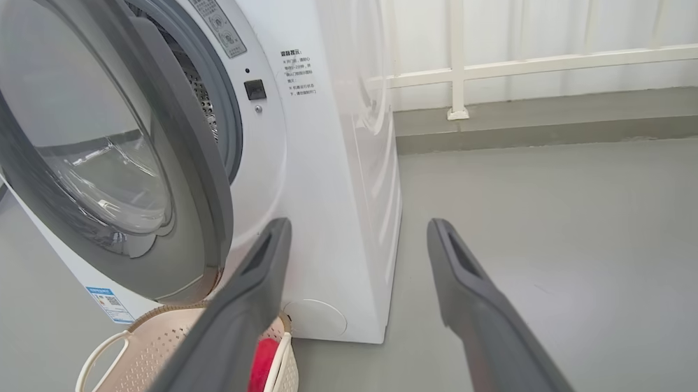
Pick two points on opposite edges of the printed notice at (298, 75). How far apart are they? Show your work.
True size ≈ 4.5 cm
Opposite edges: (293, 50), (302, 95)
Size in pixels = √((302 - 293)² + (95 - 50)²) = 46 px
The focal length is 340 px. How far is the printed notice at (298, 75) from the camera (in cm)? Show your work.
Depth = focal length · true size / size in pixels = 340 · 4.5 / 46 = 33.3 cm
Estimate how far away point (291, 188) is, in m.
0.436
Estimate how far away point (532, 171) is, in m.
1.012
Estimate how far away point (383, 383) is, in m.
0.548
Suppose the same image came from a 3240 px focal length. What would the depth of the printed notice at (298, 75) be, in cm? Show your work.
Depth = focal length · true size / size in pixels = 3240 · 4.5 / 46 = 317.0 cm
